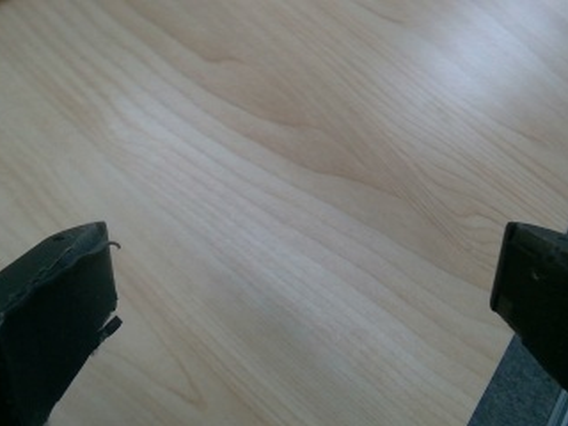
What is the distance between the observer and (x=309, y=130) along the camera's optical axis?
19.8 centimetres

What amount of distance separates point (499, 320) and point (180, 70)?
20.2 cm

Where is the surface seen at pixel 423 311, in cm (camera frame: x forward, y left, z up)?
(18.6, -6.6, -4.7)

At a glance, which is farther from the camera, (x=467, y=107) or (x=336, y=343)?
(x=467, y=107)

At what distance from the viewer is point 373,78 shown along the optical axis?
8.56 inches

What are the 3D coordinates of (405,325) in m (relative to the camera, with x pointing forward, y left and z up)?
(0.181, -0.056, -0.052)

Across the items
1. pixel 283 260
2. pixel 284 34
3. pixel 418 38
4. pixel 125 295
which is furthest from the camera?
pixel 418 38

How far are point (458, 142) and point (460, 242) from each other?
0.06m

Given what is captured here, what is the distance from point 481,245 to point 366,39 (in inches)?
5.17

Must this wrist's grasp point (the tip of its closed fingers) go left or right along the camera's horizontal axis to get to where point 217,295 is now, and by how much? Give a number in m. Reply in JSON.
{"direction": "left", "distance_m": 0.034}

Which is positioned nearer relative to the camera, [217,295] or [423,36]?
[217,295]

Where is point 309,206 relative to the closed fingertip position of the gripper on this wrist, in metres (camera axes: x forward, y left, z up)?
(0.074, -0.007, 0.009)

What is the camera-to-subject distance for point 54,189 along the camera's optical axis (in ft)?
0.53

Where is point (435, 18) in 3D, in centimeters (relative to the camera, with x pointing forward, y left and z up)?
(24.2, -9.4, 12.1)

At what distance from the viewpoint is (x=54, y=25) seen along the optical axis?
181 millimetres

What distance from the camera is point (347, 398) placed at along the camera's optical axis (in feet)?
0.54

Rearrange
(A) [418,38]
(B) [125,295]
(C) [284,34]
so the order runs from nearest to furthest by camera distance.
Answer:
(B) [125,295]
(C) [284,34]
(A) [418,38]

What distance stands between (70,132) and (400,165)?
16.1 cm

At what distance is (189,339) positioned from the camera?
0.516 feet

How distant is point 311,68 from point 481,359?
6.68 inches

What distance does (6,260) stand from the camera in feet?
0.49

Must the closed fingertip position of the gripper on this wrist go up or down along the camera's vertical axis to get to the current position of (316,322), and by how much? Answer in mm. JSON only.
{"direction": "down", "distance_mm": 42}

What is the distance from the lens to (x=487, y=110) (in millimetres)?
231

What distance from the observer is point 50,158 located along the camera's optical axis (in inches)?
6.45

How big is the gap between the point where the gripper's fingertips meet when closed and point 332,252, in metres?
0.07

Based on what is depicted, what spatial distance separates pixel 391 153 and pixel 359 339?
0.10 meters

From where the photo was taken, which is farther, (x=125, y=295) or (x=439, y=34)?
(x=439, y=34)
